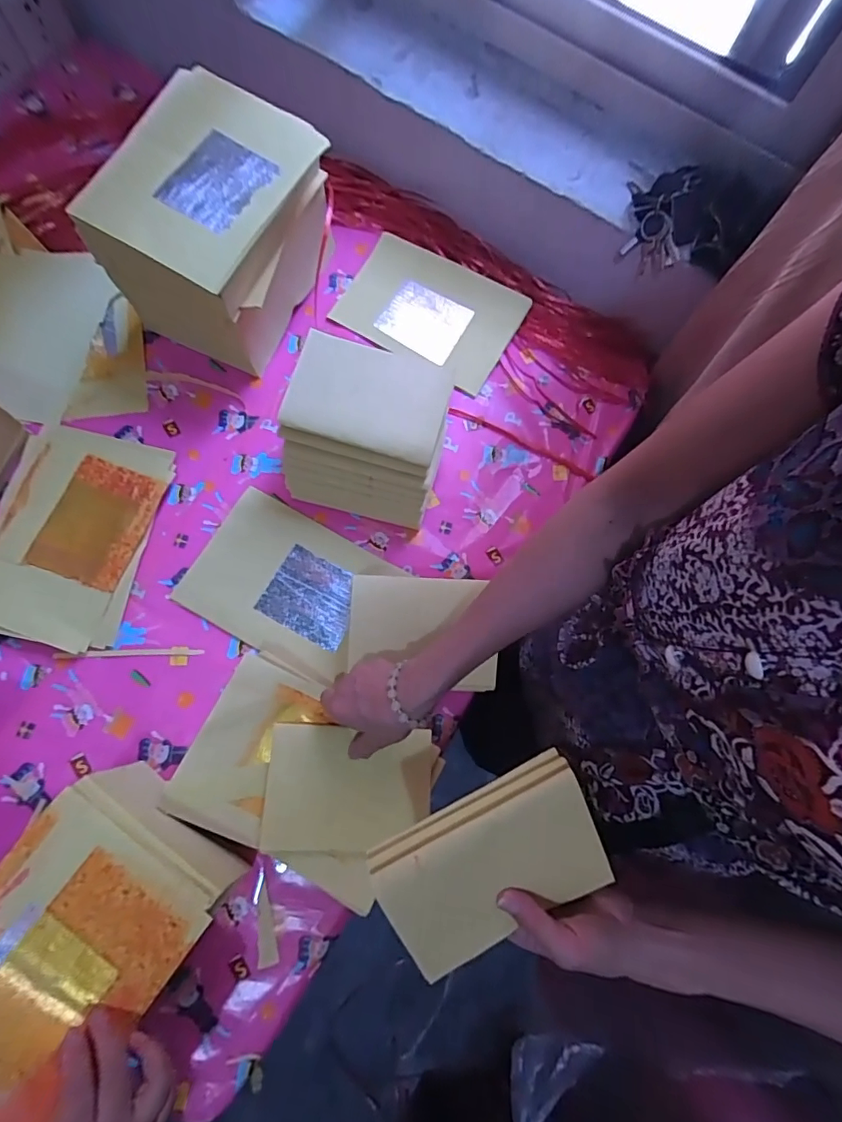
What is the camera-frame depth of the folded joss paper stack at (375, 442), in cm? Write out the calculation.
Edge pixels: (384, 351), (337, 510)
Real span across the line of sight ~ 18.7 cm
Apparent span = sqrt((384 - 337)**2 + (510 - 351)**2) = 166 px
Focal length ~ 510 px
Distance = focal length * real span / apparent span = 510 * 18.7 / 166 = 57.5 cm
